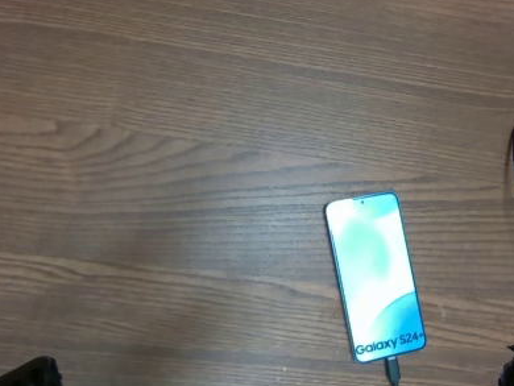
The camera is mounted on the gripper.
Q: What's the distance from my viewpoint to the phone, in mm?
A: 415 mm
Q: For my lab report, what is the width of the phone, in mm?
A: 74 mm
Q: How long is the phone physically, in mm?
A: 157 mm
